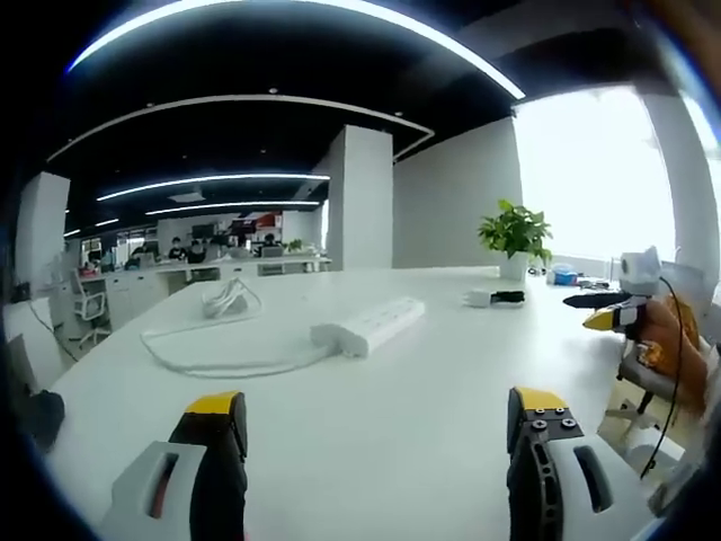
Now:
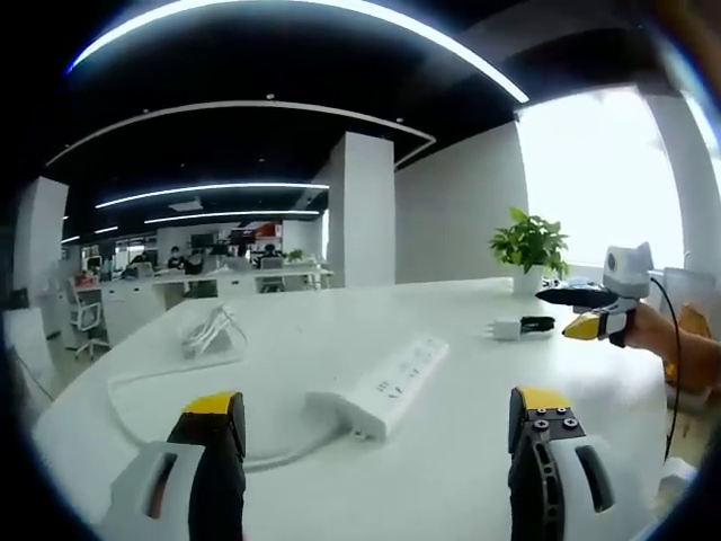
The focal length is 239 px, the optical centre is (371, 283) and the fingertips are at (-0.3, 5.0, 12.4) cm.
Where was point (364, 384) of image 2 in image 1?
[354, 319]
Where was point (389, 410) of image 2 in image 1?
[370, 333]
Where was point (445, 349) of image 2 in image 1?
[421, 306]
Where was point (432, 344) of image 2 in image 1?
[411, 303]
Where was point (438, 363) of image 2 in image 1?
[415, 315]
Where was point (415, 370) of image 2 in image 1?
[395, 315]
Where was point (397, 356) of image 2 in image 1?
[381, 308]
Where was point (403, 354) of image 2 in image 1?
[387, 307]
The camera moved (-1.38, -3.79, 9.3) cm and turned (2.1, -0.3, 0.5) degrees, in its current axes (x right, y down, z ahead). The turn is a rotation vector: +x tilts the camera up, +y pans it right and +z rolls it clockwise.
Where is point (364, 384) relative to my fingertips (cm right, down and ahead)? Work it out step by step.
Match in image 1: (354, 319)
Lens distortion: too large to triangulate
Estimated depth ≈ 21.5 cm
Right of the camera ≈ -0.7 cm
Down from the camera ≈ 9.7 cm
Offset = (right, down, depth) - fingertips = (-0.7, 9.7, 21.5) - (-0.3, 5.0, 12.4) = (-0.4, 4.7, 9.1) cm
Between the fingers? no
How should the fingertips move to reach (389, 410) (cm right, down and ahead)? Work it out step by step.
Match in image 1: (370, 333)
Lens distortion: too large to triangulate
Estimated depth ≈ 18.6 cm
Right of the camera ≈ 1.5 cm
Down from the camera ≈ 11.0 cm
Offset = (right, down, depth) - fingertips = (1.5, 11.0, 18.6) - (-0.3, 5.0, 12.4) = (1.8, 6.0, 6.2) cm
Between the fingers? no
